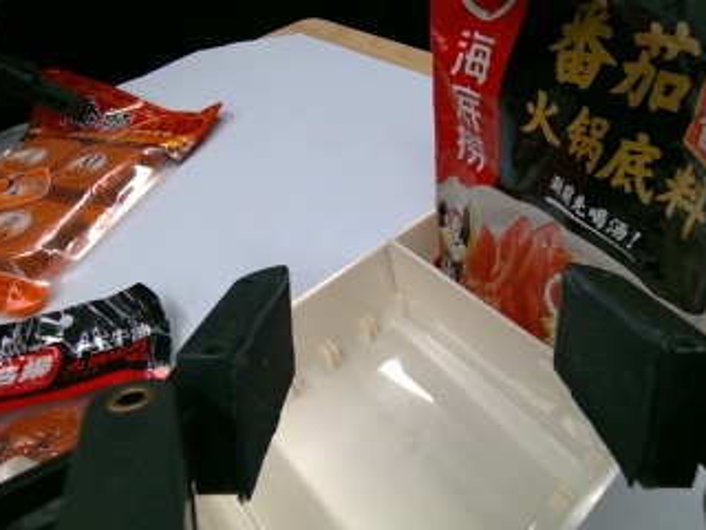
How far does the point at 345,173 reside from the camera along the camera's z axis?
1.256ft

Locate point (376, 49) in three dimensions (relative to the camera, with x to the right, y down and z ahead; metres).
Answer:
(0.028, -0.255, 0.567)

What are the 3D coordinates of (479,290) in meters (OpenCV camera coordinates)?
(0.060, 0.012, 0.221)

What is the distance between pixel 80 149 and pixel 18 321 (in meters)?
0.178

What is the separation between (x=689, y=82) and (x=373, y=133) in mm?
319

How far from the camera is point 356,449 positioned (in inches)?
8.79

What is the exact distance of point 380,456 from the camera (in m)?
0.220

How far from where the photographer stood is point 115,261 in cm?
34.9

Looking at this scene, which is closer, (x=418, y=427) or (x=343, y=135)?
(x=418, y=427)

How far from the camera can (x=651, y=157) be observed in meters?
0.128

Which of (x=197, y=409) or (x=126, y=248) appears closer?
(x=197, y=409)

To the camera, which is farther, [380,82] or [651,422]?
[380,82]

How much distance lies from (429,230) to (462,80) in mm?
87

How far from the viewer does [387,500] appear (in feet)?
0.673

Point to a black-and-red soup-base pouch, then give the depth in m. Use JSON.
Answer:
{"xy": [623, 133], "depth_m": 0.135}

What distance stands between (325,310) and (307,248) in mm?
100

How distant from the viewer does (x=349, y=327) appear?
25.2cm

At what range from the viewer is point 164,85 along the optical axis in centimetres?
54.6
